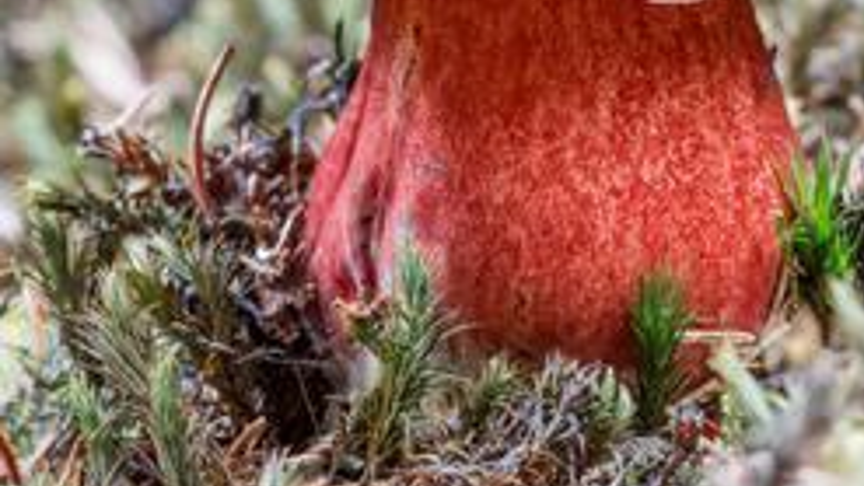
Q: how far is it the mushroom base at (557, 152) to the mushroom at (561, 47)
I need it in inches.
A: 0.5 inches.
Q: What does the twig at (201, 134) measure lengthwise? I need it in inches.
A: 0.9 inches.
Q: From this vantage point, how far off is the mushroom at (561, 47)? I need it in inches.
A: 14.0 inches.
